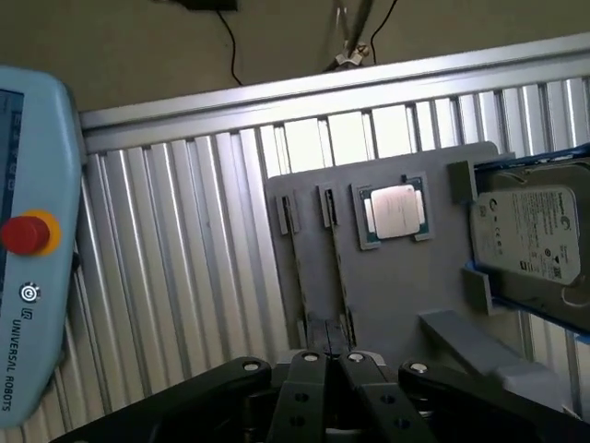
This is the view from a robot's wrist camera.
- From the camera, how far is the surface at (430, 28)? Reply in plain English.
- Approximately 1.138 m.
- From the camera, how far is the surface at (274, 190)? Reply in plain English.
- Approximately 0.318 m.
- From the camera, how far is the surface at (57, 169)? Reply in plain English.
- Approximately 0.279 m.
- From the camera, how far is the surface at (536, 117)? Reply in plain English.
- Approximately 0.323 m.
